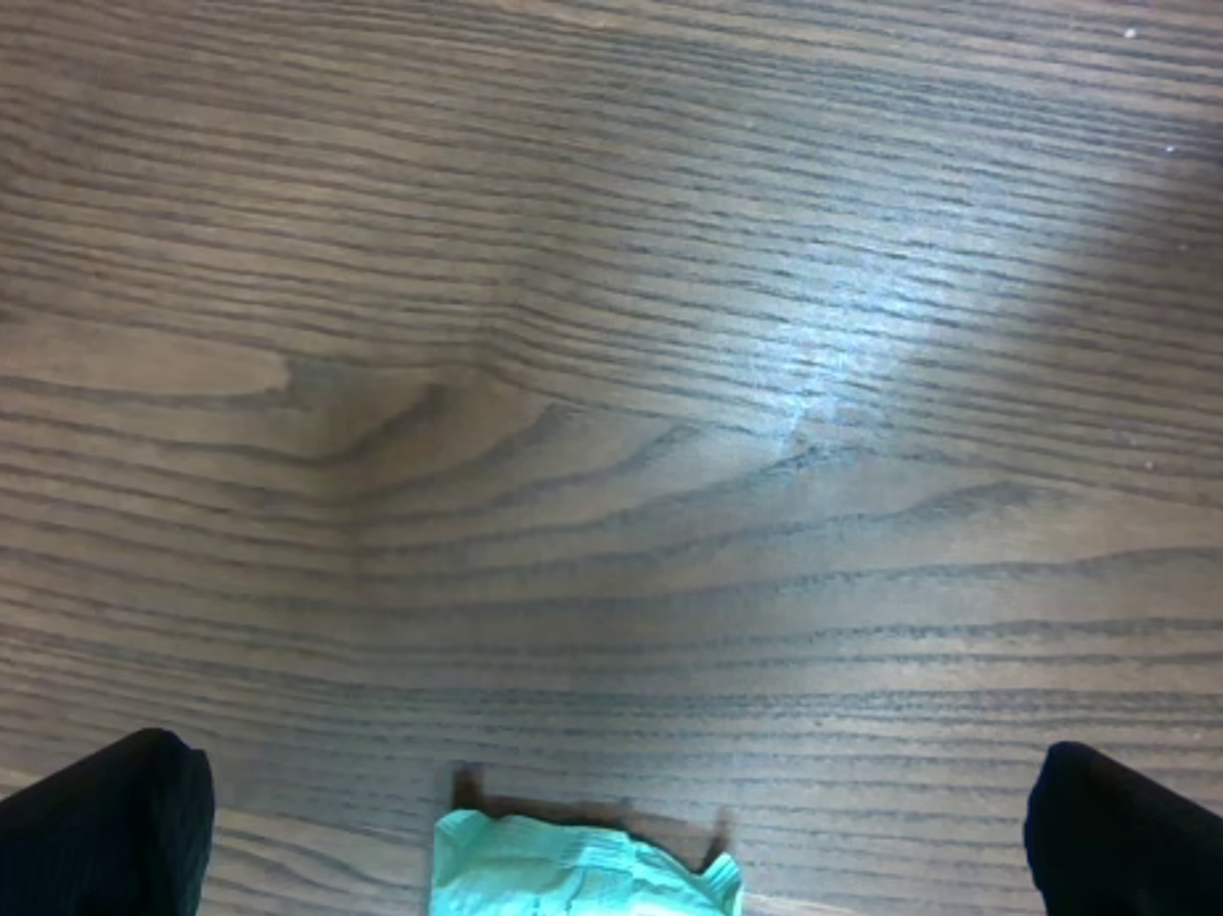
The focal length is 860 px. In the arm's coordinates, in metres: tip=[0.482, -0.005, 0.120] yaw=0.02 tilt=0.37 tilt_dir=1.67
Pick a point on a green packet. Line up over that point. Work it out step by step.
Green packet: at (546, 888)
Where the gripper would land: (615, 567)
Offset right in the image ≈ -0.016 m
Offset up in the image ≈ -0.077 m
Image right, in the arm's axes = (cos(yaw), sin(yaw)) = (cos(0.02), sin(0.02)) = (1.000, 0.020)
Image up, in the arm's axes = (-sin(yaw), cos(yaw)) = (-0.020, 1.000)
Move = offset right × image right + offset up × image up = -0.016 × (1.000, 0.020) + (-0.077) × (-0.020, 1.000) = (-0.014, -0.077) m
Target = tip + move = (0.482, -0.005) + (-0.014, -0.077) = (0.468, -0.082) m
Distance to move = √((-0.014)² + (-0.077)²) = 0.078 m
Lined up already (within 0.02 m)? 0.078 ≥ 0.02, so no
